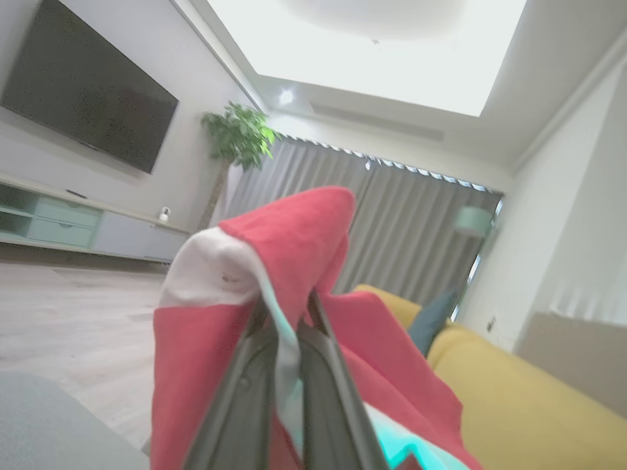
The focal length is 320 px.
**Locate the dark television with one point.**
89,111

